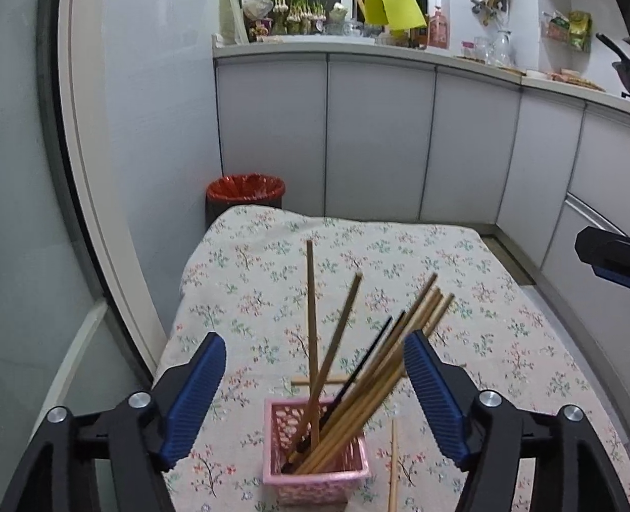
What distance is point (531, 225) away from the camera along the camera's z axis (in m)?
0.985

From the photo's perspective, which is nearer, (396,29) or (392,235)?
(392,235)

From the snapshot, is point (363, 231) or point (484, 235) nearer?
point (363, 231)

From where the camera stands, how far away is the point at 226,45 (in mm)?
930

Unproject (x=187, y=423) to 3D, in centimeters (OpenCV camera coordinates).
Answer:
(-3.6, 4.7, 7.3)

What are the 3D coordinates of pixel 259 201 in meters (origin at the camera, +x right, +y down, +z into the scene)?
(-0.160, -0.158, 0.886)

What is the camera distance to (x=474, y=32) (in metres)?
1.202

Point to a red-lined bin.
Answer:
[246, 190]

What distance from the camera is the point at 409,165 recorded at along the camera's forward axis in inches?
43.92

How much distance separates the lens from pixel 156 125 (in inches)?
23.02

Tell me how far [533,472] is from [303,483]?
0.269 meters

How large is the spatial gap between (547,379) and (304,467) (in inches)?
13.93

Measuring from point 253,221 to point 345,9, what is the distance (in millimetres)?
1383

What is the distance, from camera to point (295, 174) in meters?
1.130

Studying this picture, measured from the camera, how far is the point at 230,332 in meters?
0.417

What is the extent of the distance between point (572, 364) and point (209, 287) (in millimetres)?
590

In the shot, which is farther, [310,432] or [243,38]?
[243,38]

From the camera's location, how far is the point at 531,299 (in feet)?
3.061

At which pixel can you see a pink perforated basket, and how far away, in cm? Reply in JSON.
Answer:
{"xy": [317, 451], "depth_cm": 22.1}

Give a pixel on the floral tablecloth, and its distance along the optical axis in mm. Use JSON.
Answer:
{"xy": [498, 329], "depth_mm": 419}
